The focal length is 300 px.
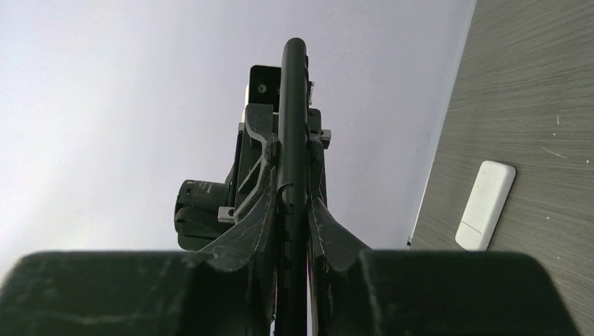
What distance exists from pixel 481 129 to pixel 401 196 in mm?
254

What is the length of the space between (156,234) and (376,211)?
1.633 feet

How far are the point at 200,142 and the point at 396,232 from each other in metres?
0.49

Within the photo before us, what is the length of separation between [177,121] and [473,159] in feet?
1.87

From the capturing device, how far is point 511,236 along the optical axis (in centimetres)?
38.8

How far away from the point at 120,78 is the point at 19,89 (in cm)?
19.5

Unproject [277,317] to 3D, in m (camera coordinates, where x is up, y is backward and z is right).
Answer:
(-0.050, -0.101, -0.007)

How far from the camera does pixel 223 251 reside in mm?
79

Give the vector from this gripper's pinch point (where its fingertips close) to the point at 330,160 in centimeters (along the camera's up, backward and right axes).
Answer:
(3.6, -52.8, 7.3)

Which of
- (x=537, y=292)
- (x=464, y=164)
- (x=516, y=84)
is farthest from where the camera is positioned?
(x=464, y=164)

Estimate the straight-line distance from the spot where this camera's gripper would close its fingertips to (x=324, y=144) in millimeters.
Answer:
132

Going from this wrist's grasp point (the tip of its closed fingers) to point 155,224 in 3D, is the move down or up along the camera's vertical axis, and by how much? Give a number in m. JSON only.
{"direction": "down", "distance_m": 0.105}

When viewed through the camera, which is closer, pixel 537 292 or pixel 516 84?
pixel 537 292

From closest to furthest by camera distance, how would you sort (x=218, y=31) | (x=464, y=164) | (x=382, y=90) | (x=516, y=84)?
(x=516, y=84) < (x=464, y=164) < (x=218, y=31) < (x=382, y=90)

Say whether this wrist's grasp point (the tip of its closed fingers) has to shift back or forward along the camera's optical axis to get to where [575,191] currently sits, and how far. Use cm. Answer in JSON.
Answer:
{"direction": "forward", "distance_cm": 17.3}

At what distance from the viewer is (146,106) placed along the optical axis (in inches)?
24.82

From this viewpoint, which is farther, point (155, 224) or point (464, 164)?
point (155, 224)

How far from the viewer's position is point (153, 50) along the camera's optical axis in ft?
2.03

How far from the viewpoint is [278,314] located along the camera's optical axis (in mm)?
101

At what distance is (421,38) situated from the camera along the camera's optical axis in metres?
0.66

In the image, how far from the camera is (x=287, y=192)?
125mm

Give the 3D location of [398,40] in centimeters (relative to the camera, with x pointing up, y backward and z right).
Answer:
(28.1, -65.7, 21.9)

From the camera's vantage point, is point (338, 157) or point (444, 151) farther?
point (338, 157)

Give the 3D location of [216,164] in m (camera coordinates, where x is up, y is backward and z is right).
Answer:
(0.009, -0.659, -0.180)

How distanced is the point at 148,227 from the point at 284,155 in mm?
636

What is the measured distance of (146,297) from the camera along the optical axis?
1.29 inches

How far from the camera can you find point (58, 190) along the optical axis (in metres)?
0.63
